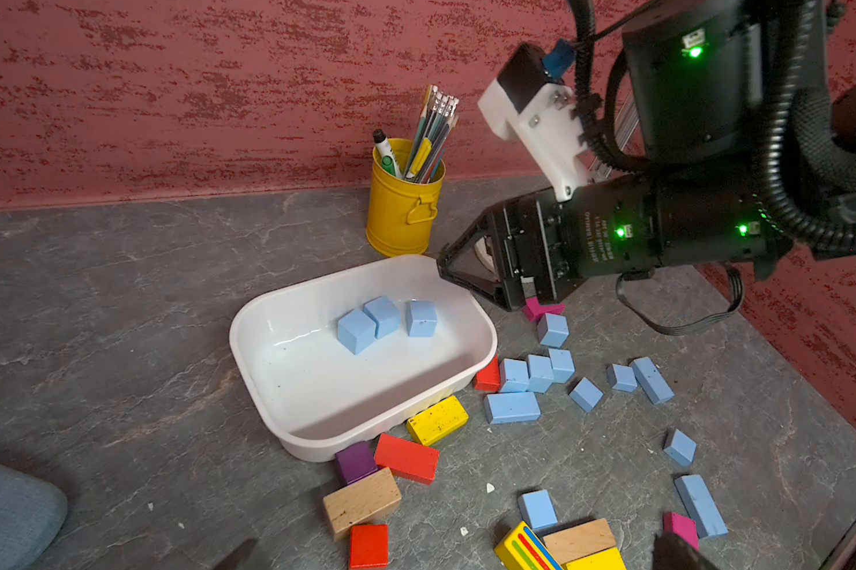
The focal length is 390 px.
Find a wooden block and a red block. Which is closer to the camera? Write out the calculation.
Wooden block: pixel (367, 499), depth ≈ 32.8 cm
Red block: pixel (409, 458), depth ≈ 37.4 cm
Depths: 32.8 < 37.4
Answer: wooden block
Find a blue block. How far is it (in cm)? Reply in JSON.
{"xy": [698, 502], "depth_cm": 43.1}
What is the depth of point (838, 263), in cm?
61.1
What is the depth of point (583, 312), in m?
0.590
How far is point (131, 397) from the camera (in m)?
0.352
